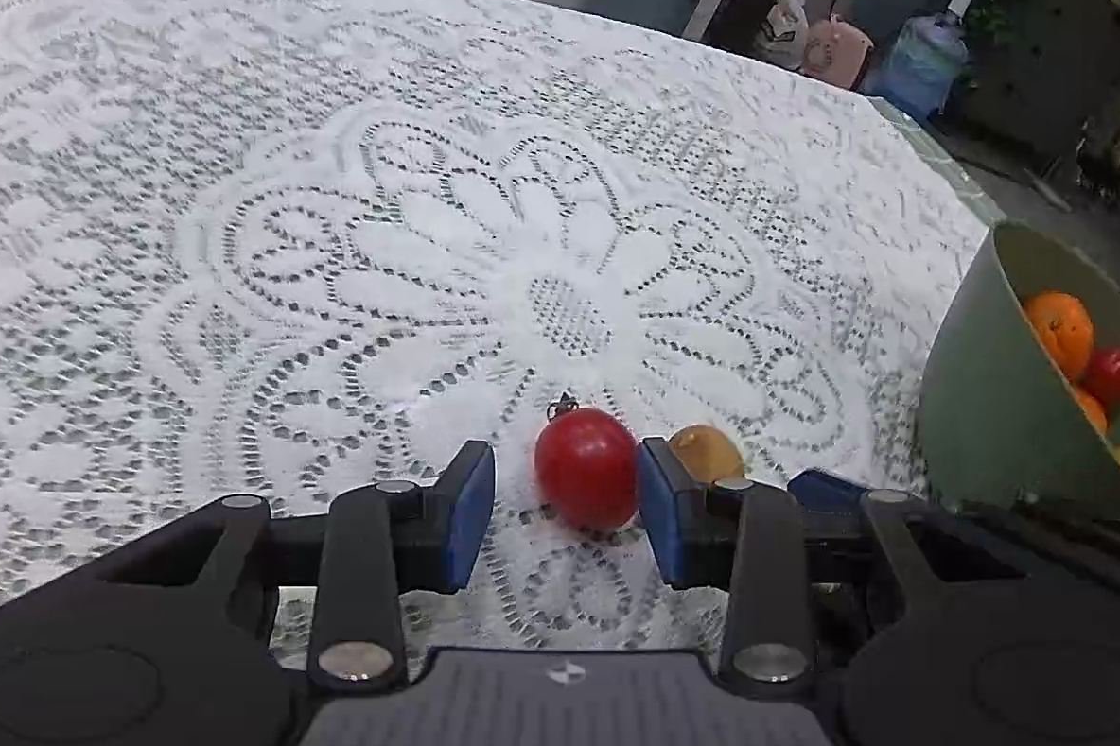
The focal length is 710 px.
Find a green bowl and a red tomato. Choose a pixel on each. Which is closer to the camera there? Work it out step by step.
Green bowl: at (998, 406), depth ≈ 19.1 cm
Red tomato: at (586, 477), depth ≈ 16.3 cm
Depths: 16.3 < 19.1
Answer: red tomato
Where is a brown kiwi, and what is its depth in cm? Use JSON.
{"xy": [707, 451], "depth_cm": 18.0}
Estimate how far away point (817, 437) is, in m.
0.238
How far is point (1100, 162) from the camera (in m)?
3.571
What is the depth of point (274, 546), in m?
0.089
